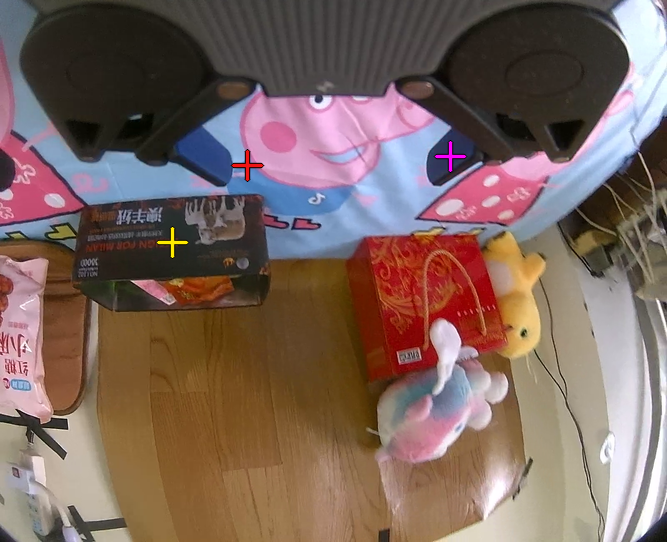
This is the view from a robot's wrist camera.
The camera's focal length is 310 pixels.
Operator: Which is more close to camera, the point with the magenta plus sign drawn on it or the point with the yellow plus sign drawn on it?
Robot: The point with the magenta plus sign drawn on it
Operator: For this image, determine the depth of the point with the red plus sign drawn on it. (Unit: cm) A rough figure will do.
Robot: 26 cm
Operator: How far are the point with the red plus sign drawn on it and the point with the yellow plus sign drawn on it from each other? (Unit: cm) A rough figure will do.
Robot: 10 cm
